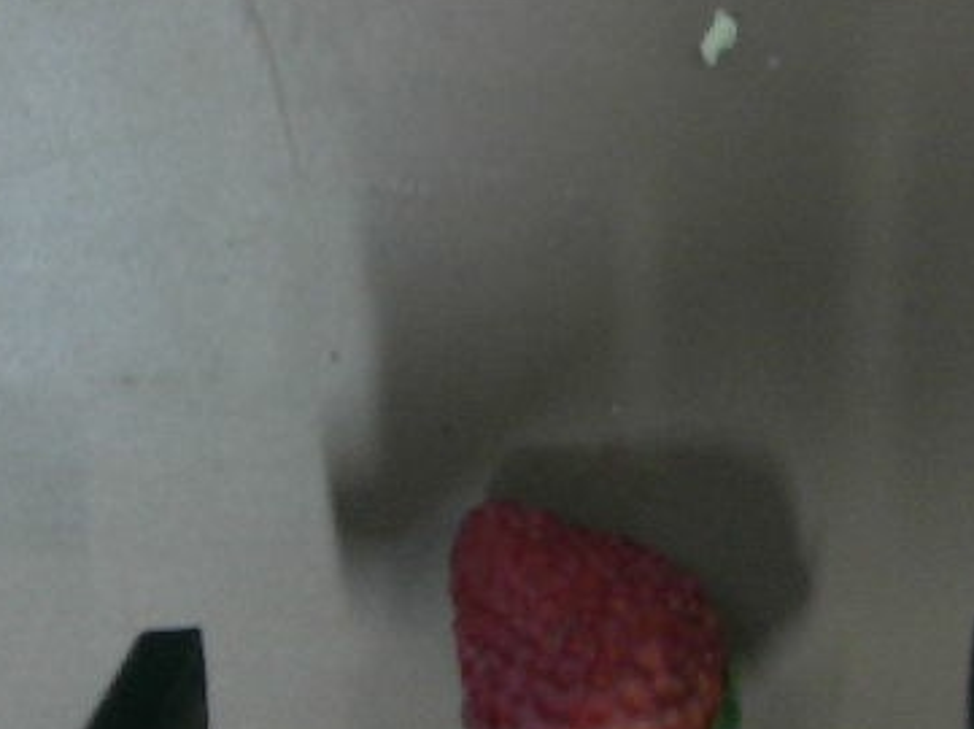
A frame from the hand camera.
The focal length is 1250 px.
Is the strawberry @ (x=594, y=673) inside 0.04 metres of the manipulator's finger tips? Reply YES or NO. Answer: YES
